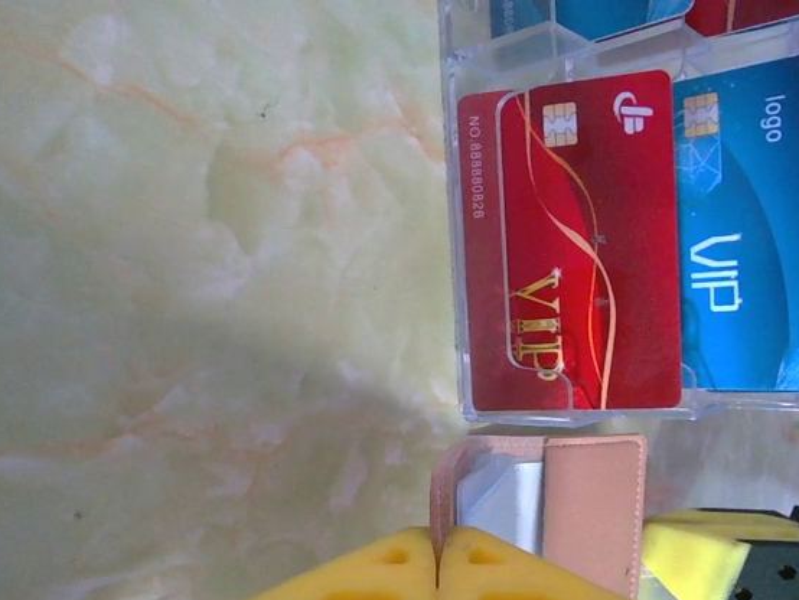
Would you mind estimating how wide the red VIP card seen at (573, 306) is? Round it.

5cm

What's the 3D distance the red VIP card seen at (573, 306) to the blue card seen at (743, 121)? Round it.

7cm

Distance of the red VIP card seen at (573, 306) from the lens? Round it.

15cm

